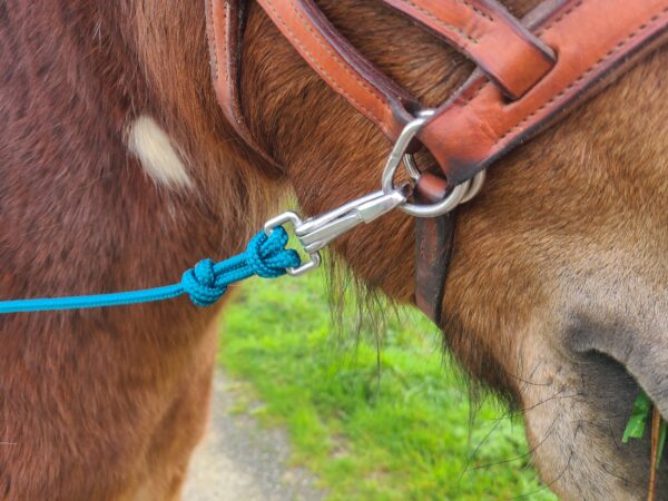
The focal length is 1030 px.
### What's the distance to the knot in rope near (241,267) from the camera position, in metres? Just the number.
0.717

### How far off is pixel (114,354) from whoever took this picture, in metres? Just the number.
0.773

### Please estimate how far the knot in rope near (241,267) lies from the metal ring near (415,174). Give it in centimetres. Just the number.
17.9

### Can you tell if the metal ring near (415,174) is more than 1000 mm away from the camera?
No.

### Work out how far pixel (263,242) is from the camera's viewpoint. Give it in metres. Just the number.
0.694

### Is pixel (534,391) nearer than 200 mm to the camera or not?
No.

